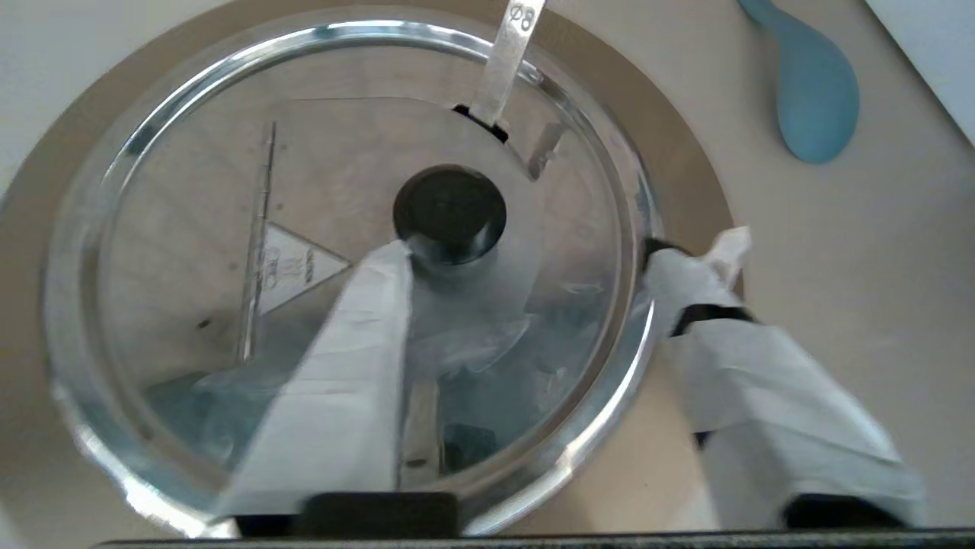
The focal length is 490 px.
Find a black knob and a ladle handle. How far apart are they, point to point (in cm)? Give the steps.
Black knob: pixel (449, 215), depth ≈ 19.3 cm
Ladle handle: pixel (508, 60), depth ≈ 21.6 cm
Gap in the image plane ≈ 7.5 cm
Depth gap = 21.6 - 19.3 = 2.3 cm
Straight-line distance = √(gap in the image plane² + depth gap²) = √(7.5² + 2.3²) = 7.8 cm
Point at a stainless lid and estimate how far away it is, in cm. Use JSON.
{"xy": [190, 229], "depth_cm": 20.6}
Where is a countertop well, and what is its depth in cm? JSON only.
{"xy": [686, 182], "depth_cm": 23.3}
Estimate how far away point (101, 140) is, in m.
0.213
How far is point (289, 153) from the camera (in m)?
0.222
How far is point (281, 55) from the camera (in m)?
0.236
